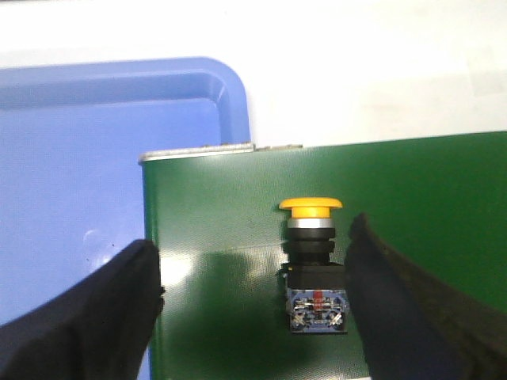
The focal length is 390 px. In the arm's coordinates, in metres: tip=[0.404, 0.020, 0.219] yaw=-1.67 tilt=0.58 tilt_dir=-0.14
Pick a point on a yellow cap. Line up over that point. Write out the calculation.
Yellow cap: pixel (305, 207)
Where the gripper would land: (240, 273)
Error right in the image ≈ 0.037 m
Error up in the image ≈ 0.039 m
Image right, in the arm's axes = (cos(yaw), sin(yaw)) = (cos(-1.67), sin(-1.67)) = (-0.099, -0.995)
Image up, in the arm's axes = (-sin(yaw), cos(yaw)) = (0.995, -0.099)
Move = error right × image right + error up × image up = 0.037 × (-0.099, -0.995) + 0.039 × (0.995, -0.099) = (0.035, -0.041) m
Goal = tip + move = (0.404, 0.020) + (0.035, -0.041) = (0.439, -0.021) m
Distance to move = √(0.035² + (-0.041)²) = 0.054 m
Already lined up (within 0.02 m)? 0.054 ≥ 0.02, so no
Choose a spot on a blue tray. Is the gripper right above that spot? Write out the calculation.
Blue tray: pixel (78, 123)
Where the gripper would land: (240, 273)
Error right in the image ≈ -0.137 m
Error up in the image ≈ 0.116 m
Image right, in the arm's axes = (cos(yaw), sin(yaw)) = (cos(-1.67), sin(-1.67)) = (-0.099, -0.995)
Image up, in the arm's axes = (-sin(yaw), cos(yaw)) = (0.995, -0.099)
Move = error right × image right + error up × image up = -0.137 × (-0.099, -0.995) + 0.116 × (0.995, -0.099) = (0.129, 0.125) m
Goal = tip + move = (0.404, 0.020) + (0.129, 0.125) = (0.533, 0.145) m
Distance to move = √(0.129² + 0.125²) = 0.180 m
Lined up (within 0.02 m)? 0.180 ≥ 0.02, so no
